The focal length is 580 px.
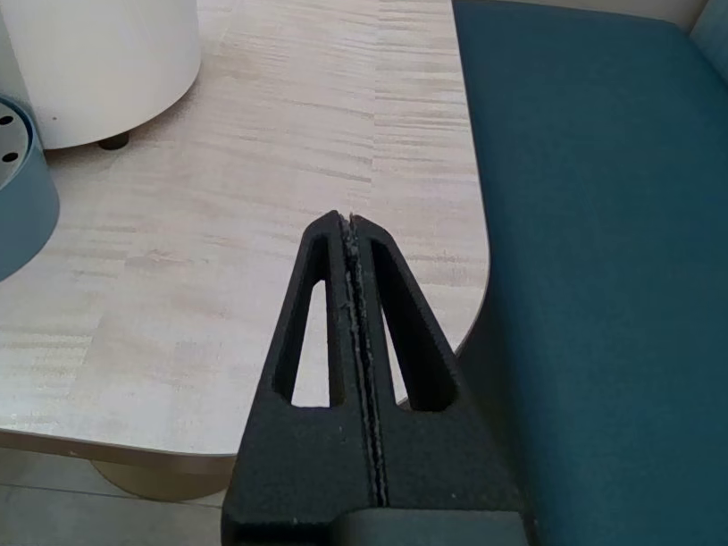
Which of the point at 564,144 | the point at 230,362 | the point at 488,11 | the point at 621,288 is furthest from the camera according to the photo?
the point at 488,11

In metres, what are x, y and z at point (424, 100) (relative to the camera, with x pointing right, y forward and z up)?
(0.040, 0.402, 0.118)

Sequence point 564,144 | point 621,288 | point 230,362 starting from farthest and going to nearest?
point 564,144, point 621,288, point 230,362

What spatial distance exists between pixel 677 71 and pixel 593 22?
19.6 centimetres

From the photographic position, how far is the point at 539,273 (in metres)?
0.704

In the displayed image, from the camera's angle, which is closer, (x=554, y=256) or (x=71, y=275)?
(x=71, y=275)

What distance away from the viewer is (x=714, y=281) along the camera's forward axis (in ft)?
2.374

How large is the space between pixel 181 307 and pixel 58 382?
6.5 cm

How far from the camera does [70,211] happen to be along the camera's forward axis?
315 millimetres

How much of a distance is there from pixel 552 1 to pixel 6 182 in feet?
4.378

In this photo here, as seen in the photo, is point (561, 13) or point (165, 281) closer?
point (165, 281)

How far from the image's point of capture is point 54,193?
0.310 m

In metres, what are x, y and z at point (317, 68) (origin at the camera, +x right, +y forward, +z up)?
(-0.035, 0.428, 0.153)

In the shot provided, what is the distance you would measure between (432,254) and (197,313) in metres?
0.126

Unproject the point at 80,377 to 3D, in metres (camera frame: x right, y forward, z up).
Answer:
(-0.128, 0.248, -0.048)

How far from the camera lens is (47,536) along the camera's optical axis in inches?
34.99

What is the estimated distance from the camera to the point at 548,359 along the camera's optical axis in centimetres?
62.5

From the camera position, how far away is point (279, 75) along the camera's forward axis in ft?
1.373

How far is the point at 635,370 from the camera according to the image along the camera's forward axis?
62.7 cm

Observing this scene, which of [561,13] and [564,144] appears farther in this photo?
[561,13]

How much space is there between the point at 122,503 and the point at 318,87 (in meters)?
0.828

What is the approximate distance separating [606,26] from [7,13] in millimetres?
1120

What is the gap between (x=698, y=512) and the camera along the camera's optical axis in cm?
53.6
